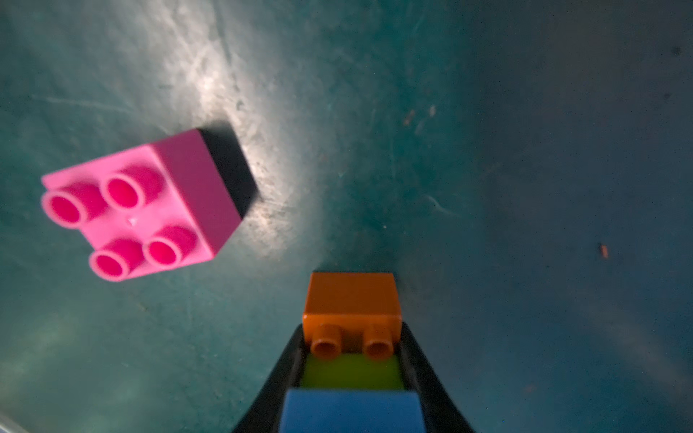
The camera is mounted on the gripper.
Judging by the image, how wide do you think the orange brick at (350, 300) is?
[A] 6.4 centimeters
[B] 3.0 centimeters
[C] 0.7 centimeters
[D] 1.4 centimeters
[B] 3.0 centimeters

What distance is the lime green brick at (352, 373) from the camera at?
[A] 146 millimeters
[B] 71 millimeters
[B] 71 millimeters

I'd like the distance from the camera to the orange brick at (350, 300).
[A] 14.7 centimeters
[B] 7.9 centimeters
[B] 7.9 centimeters

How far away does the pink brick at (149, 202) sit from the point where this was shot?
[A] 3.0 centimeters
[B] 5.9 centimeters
[B] 5.9 centimeters

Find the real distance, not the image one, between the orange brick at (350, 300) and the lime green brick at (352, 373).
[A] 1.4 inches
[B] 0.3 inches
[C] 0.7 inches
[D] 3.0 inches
[C] 0.7 inches

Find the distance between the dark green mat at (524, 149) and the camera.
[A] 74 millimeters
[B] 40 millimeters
[A] 74 millimeters

